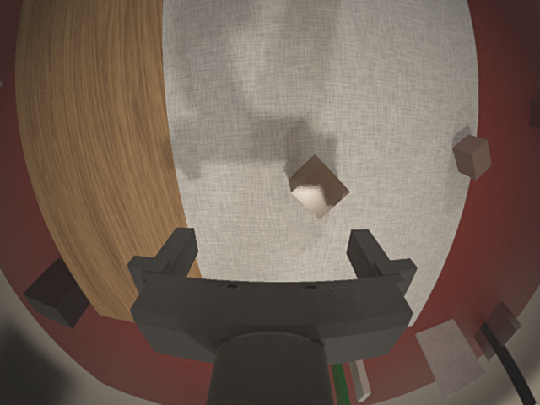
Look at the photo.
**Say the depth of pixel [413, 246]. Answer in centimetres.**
24.7 centimetres.

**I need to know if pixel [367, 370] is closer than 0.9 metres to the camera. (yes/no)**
No.

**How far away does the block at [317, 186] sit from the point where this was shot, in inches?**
7.0 inches.

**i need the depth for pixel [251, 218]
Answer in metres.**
0.231 metres.

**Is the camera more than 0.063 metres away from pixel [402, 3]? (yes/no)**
Yes.

